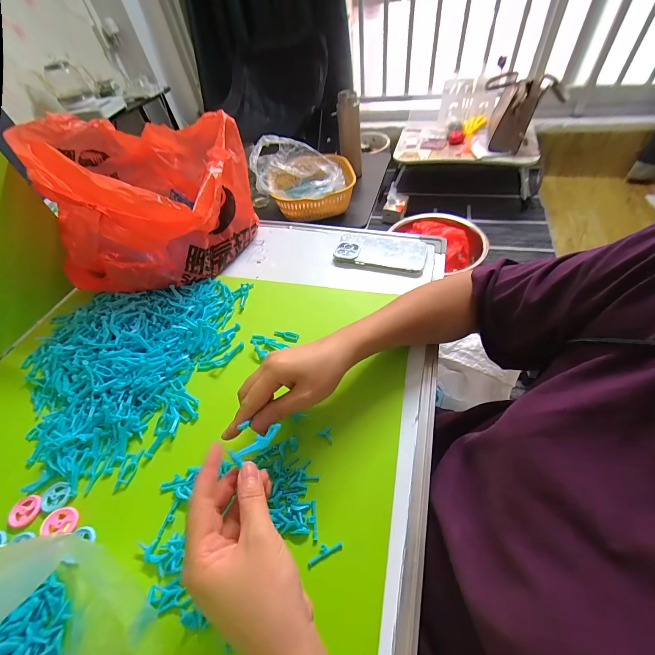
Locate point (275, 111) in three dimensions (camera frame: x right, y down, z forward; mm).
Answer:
(-226, -935, 1282)

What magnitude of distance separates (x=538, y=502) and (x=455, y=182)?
159.0 cm

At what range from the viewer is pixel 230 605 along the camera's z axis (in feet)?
0.61

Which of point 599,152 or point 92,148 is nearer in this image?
point 92,148

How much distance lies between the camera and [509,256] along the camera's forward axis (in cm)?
119.2

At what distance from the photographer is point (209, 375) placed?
1.357 feet

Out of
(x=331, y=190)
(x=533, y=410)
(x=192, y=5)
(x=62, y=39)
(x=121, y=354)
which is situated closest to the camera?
(x=533, y=410)

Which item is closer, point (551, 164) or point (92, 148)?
point (92, 148)

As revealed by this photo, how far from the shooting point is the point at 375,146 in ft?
4.67

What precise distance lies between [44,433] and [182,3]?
1746 millimetres

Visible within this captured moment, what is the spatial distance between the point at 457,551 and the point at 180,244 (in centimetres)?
52.9

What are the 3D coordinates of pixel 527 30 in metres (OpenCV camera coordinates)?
(1.145, -1.708, 1.701)

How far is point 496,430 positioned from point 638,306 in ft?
0.47

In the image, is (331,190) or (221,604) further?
(331,190)

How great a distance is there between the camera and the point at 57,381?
0.40 m

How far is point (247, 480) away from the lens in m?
0.25

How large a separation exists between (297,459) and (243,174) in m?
0.50

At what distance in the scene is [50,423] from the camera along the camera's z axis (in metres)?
0.37

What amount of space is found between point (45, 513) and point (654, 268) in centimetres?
58.9

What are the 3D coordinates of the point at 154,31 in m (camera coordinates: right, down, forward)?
(-0.782, -1.334, 1.338)

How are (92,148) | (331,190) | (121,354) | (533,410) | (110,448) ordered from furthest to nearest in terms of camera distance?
1. (331,190)
2. (92,148)
3. (121,354)
4. (110,448)
5. (533,410)

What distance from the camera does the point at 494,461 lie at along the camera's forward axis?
0.26 m

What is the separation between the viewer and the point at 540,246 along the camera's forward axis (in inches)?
46.09
